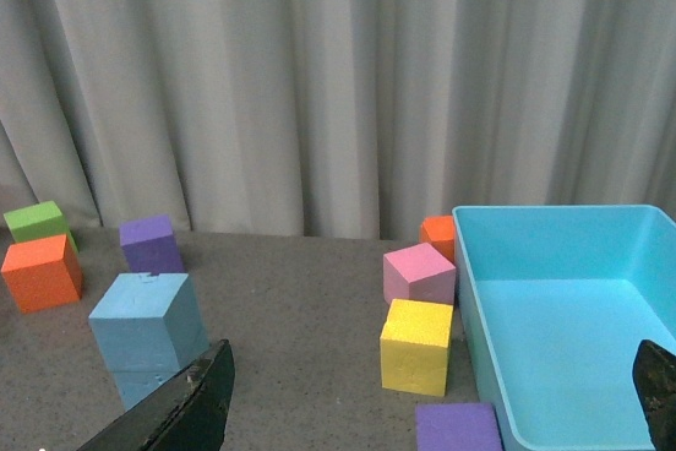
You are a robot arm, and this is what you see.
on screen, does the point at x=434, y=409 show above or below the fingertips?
below
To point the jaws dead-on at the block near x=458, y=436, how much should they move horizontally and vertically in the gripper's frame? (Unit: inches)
right: 1.7, down: 8.7
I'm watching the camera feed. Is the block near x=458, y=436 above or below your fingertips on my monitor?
below
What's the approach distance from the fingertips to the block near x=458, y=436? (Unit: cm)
15.3
